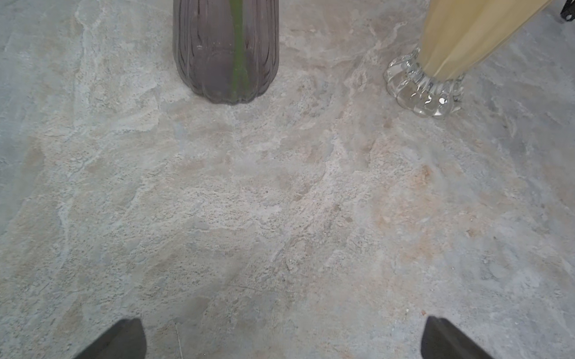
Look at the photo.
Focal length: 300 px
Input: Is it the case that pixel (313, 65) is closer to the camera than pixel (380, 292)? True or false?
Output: false
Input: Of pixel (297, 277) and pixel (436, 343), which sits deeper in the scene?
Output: I think pixel (297, 277).
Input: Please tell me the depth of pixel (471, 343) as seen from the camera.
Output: Looks like 8.3 cm.
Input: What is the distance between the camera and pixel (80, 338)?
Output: Its depth is about 18.8 cm.
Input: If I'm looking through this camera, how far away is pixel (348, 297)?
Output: Roughly 22.3 cm.
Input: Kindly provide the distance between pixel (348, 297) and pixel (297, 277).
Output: About 3.8 cm apart.
